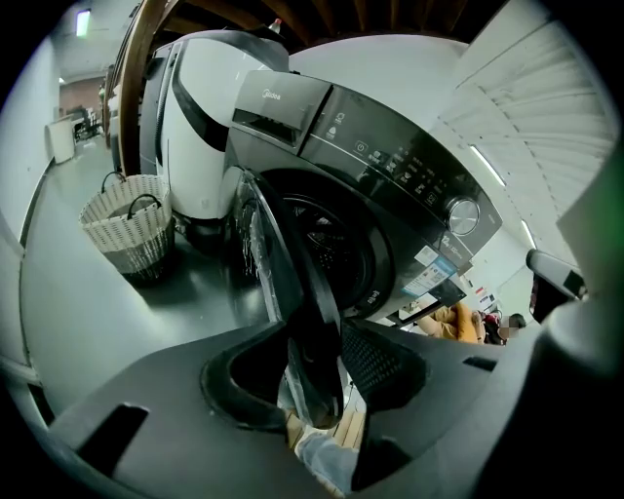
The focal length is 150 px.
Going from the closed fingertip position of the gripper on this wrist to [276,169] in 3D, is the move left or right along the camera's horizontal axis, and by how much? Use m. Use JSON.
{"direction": "left", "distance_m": 0.078}

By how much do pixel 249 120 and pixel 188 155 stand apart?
415 mm

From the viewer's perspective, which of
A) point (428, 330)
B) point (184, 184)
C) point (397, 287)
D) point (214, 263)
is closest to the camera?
point (397, 287)

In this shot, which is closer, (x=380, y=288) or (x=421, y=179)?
(x=421, y=179)

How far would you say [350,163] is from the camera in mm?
209

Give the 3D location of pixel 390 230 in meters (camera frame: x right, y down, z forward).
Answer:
(0.138, -0.033, 0.242)

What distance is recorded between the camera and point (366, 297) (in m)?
0.362

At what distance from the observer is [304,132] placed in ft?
0.667

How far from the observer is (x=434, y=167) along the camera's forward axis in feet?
0.542

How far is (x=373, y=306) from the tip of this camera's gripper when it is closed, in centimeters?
31.6

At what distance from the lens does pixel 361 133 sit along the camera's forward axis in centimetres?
18.1

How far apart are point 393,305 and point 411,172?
30.9 centimetres

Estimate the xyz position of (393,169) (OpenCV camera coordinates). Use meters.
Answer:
(0.121, -0.121, 0.190)

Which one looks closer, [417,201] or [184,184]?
[417,201]

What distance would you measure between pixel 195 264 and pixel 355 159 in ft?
2.930

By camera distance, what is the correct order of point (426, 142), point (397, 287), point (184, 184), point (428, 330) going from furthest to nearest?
point (428, 330) > point (184, 184) > point (397, 287) > point (426, 142)

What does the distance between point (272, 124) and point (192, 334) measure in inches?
32.97

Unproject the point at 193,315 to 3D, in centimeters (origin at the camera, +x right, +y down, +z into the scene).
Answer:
(-56.3, 31.5, 54.8)

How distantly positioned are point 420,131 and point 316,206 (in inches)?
8.51

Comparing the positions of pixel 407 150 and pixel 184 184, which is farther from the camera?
pixel 184 184

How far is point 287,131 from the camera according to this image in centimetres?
21.3

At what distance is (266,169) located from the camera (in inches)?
10.44

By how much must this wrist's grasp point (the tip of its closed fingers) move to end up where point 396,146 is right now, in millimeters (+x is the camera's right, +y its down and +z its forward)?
(114, -203, 63)

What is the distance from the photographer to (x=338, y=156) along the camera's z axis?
8.24 inches

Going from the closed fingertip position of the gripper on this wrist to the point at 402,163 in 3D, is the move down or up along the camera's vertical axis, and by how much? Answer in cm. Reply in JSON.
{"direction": "up", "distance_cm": 18.1}

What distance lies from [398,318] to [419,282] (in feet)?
2.892

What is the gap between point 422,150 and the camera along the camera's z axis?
0.528 feet
